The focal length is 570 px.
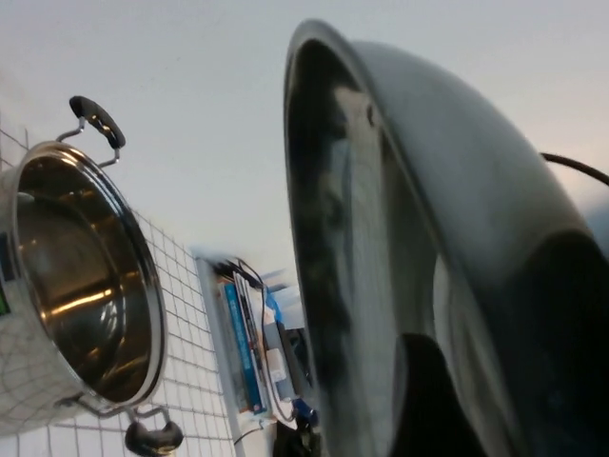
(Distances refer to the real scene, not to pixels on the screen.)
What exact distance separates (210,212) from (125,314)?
492 mm

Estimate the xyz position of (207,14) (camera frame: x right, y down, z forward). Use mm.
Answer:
(-95, -226, 589)

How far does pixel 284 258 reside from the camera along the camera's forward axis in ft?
4.29

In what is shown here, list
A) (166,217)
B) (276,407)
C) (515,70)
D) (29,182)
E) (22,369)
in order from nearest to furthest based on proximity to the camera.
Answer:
1. (22,369)
2. (29,182)
3. (515,70)
4. (166,217)
5. (276,407)

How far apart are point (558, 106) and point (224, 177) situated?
0.51 meters

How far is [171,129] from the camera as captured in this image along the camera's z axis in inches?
30.15

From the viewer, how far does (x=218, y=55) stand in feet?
2.12

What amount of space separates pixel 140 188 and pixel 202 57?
1.007 feet

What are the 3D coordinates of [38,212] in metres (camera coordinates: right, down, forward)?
(-0.233, -0.021, 0.515)

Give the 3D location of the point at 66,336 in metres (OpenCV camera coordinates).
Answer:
(-0.206, 0.088, 0.509)

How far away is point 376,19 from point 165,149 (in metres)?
0.34

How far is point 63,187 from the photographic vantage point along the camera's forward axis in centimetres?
51.3

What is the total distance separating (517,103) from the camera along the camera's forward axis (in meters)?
0.82

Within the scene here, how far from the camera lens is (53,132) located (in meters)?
0.73

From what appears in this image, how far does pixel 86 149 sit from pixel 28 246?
12.17 inches

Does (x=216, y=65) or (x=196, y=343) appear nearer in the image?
(x=216, y=65)

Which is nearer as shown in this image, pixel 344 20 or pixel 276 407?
pixel 344 20

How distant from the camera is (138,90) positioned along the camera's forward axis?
0.68m

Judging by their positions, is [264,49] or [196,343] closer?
[264,49]

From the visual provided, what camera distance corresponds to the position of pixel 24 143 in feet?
2.29

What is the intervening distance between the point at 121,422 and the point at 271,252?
612 millimetres

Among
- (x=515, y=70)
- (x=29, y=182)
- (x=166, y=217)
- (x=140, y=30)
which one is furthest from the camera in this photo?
(x=166, y=217)

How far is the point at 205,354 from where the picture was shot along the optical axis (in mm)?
1074
